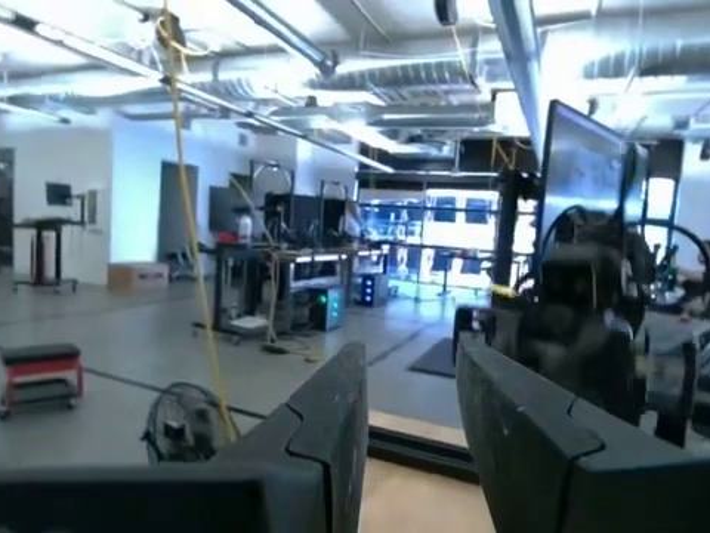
Relative to the camera, the spot at (425, 336) sits at a depth of 5.28 m.
Seen from the camera, the spot at (317, 172) lies further off than the spot at (215, 298) by about 0.96 m.
Comparing the spot at (478, 215) and the spot at (194, 37), the more distant object is the spot at (478, 215).
The range from the camera to the spot at (17, 114) is 6.13 m.
The camera is separated from the spot at (209, 37) by 4.78 m.
